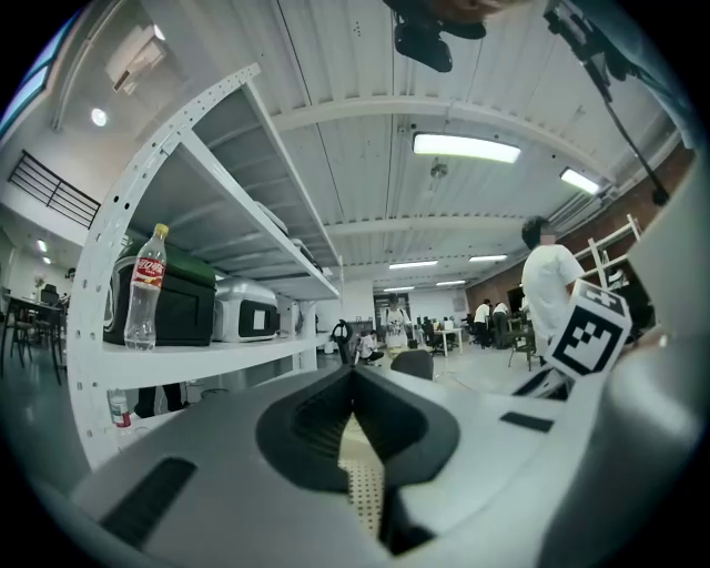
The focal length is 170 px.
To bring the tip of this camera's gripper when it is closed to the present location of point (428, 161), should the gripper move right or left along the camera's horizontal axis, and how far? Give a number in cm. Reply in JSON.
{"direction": "right", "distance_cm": 89.8}

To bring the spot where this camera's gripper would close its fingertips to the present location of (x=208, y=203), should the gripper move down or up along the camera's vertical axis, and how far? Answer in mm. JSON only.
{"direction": "up", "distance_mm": 292}

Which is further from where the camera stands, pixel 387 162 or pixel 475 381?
pixel 475 381

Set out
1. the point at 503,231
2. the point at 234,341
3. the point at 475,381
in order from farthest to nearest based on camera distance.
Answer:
the point at 503,231
the point at 475,381
the point at 234,341

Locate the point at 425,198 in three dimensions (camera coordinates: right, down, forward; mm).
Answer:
(1099, -1322, 2292)

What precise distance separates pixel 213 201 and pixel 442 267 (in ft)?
17.315

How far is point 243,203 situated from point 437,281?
17.542ft

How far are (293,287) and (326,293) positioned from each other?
33.5 centimetres

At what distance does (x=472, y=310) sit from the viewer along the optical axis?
4.791 m

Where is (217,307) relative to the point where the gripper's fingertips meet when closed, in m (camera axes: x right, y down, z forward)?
(-0.485, 0.031, 0.383)

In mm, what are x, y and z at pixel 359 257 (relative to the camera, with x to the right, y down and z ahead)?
(163, -685, 4347)

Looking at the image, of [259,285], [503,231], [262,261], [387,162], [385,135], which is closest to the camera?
[259,285]

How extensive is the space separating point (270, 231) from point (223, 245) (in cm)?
30.6

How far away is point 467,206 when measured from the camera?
243.8 cm

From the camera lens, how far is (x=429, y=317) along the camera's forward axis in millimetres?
4910

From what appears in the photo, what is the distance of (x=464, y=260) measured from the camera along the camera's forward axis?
4.453m

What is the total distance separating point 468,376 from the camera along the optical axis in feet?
7.774

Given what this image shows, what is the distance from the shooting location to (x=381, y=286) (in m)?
5.223

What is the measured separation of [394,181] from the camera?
6.557 ft

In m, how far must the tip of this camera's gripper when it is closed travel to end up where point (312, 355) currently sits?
2.113

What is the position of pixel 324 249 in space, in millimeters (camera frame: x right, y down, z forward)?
(-284, -340, 1591)

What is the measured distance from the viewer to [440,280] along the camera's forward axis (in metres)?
4.860

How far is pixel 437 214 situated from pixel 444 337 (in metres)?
3.379

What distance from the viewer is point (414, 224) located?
8.989 feet

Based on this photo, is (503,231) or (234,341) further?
(503,231)

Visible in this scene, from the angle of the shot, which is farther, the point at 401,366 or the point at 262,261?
the point at 401,366

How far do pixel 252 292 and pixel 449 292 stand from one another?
554.9 centimetres
